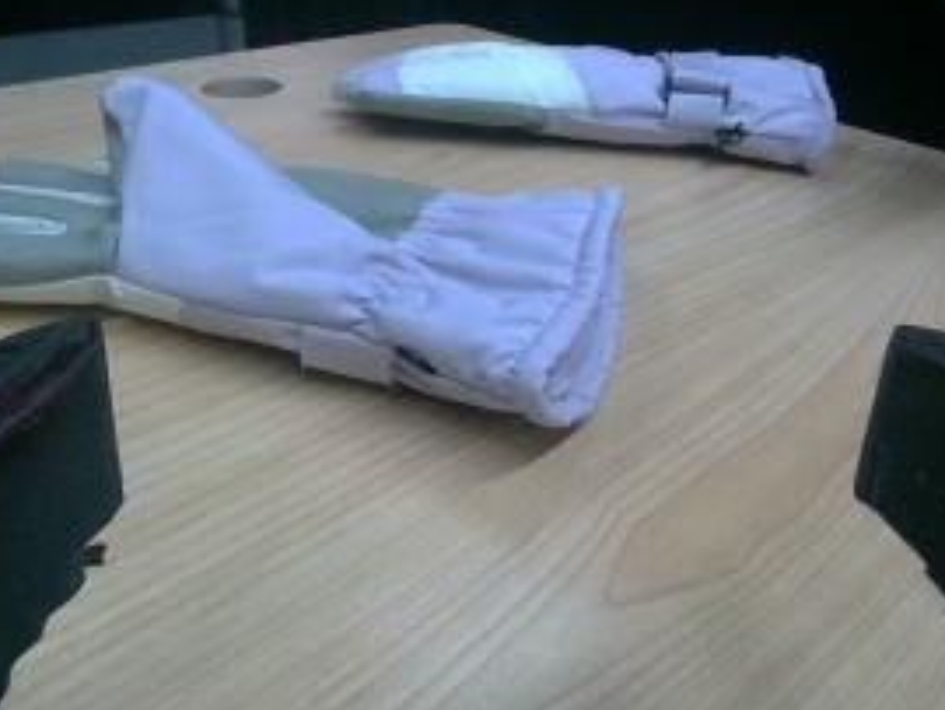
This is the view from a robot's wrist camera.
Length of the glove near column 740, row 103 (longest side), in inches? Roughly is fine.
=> 9 inches
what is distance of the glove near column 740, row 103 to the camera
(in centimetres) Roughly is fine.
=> 37 centimetres
